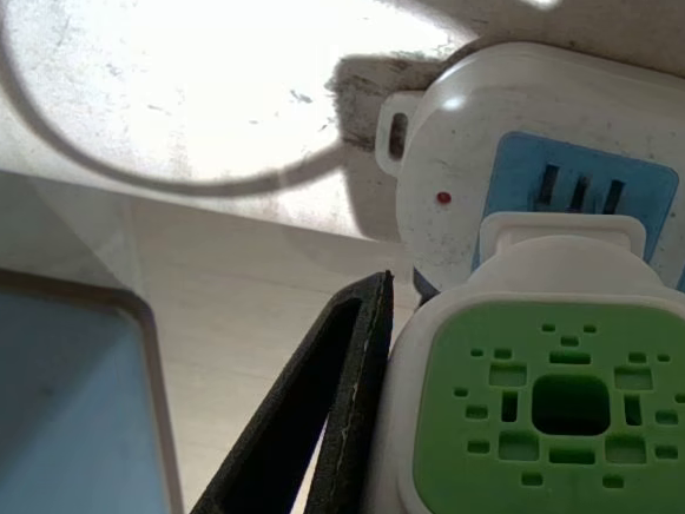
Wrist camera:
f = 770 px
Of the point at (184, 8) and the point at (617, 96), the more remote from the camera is the point at (184, 8).
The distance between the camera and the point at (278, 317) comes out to 124.1 cm.
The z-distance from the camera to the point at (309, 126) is 19.6 cm.
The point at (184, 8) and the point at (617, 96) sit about 10.0 cm from each other.
